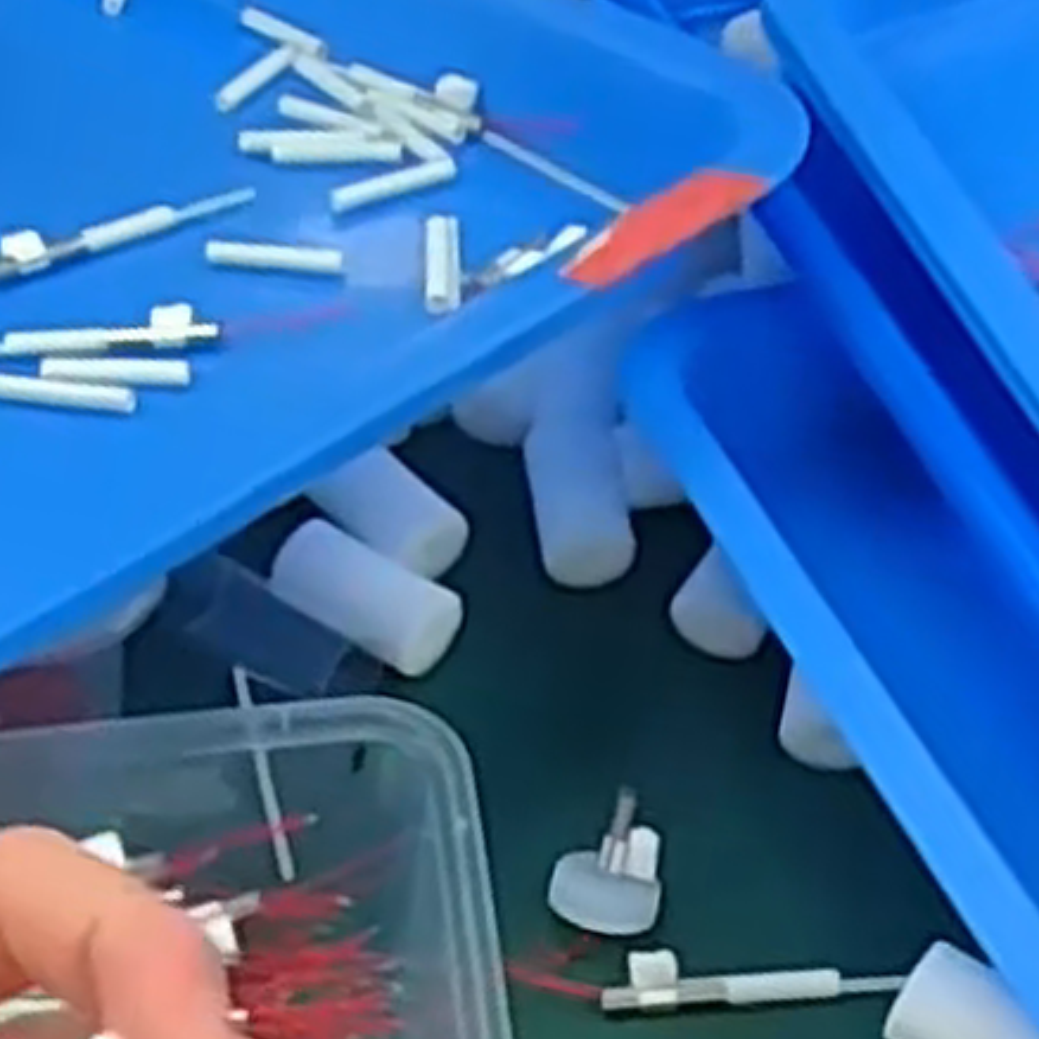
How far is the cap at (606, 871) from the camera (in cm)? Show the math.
Edge pixels: (623, 787), (622, 940)
Real size: about 3.0 cm
Size in pixels = sqrt((623 - 622)^2 + (940 - 787)^2) = 153 px
Focal length: about 1830 px
Depth = focal length * real size / size in pixels = 1830 * 3.0 / 153 = 35.9 cm
